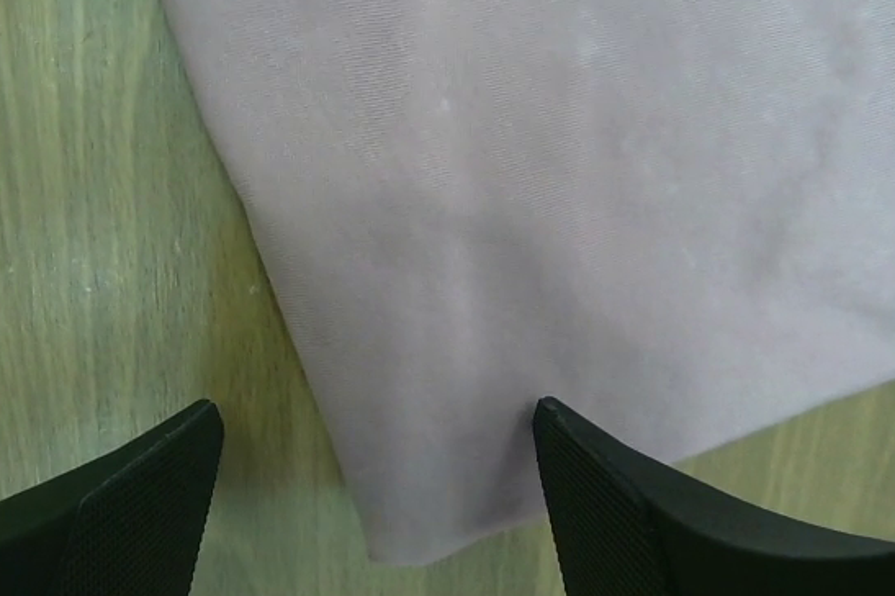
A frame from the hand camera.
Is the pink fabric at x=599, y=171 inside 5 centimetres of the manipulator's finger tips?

No

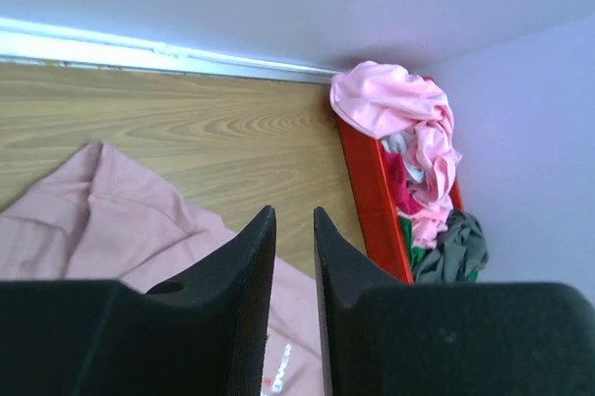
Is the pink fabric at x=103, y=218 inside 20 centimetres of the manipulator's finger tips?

No

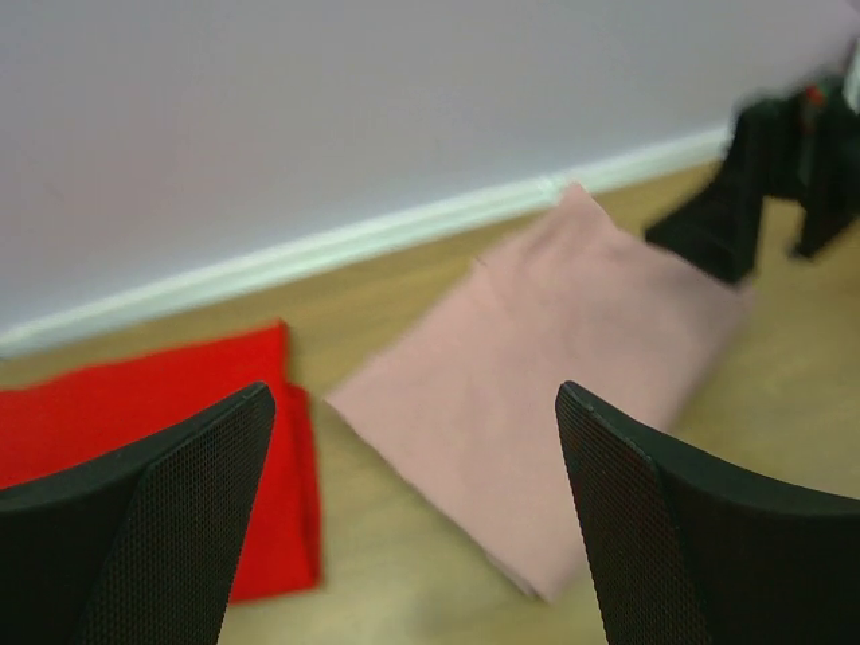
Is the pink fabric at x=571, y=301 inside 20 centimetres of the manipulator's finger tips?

No

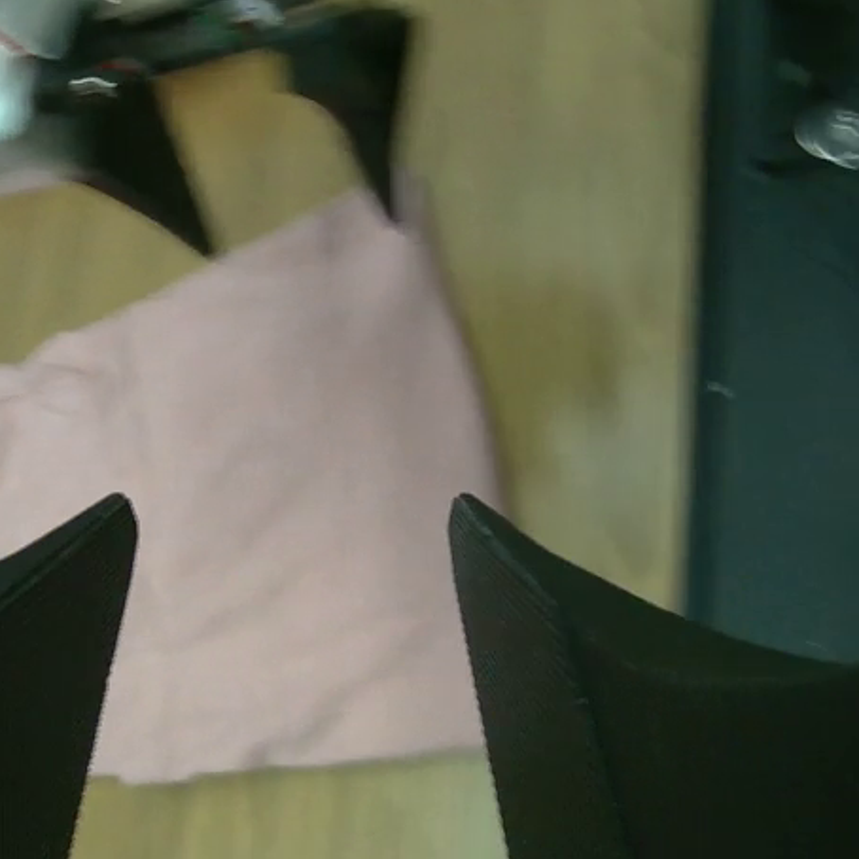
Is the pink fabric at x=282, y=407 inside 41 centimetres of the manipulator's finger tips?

Yes

